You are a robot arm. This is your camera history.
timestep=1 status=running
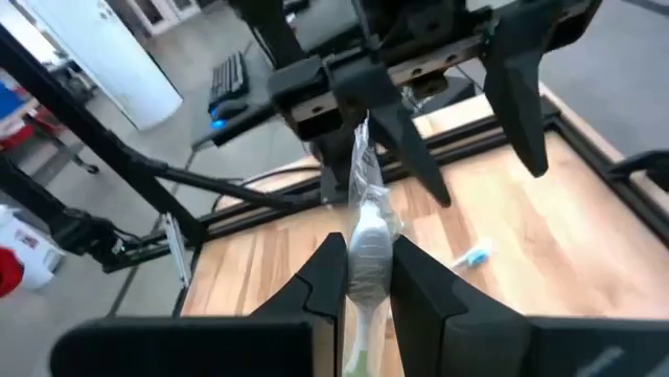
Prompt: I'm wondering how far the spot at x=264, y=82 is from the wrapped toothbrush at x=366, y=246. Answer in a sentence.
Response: It comes to 110.8 cm.

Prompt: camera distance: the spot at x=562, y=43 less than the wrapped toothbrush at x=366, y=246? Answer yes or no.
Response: no

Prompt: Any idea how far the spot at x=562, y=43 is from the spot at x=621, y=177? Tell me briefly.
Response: ~35.0 cm

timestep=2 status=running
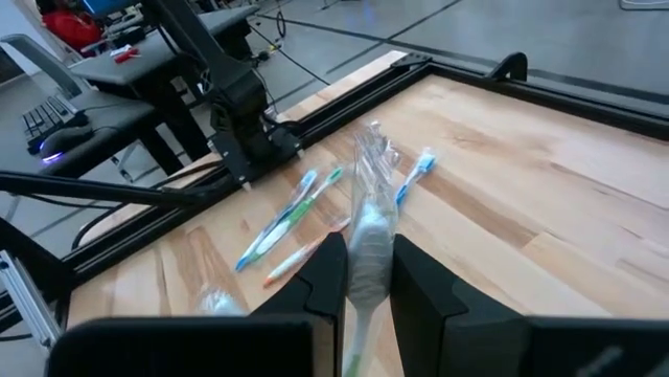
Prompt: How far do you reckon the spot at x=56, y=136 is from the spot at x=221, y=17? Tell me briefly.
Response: 56.5 cm or so.

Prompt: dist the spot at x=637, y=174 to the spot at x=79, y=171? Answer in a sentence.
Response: My estimate is 100.9 cm.

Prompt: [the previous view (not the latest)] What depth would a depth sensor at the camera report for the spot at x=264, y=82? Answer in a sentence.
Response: It's roughly 110.8 cm from the lens.

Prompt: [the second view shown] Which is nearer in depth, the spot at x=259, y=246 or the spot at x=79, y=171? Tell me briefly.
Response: The spot at x=259, y=246, I think.

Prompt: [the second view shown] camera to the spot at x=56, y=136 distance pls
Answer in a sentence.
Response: I'd say 77.8 cm.

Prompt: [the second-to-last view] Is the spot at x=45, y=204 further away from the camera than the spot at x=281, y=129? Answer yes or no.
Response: no

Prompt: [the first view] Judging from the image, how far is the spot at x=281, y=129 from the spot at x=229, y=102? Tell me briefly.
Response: Around 188.8 cm.

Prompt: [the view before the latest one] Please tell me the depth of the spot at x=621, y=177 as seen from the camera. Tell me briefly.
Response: About 44.5 cm.

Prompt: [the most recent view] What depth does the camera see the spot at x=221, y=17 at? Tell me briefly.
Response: Maybe 103.7 cm.

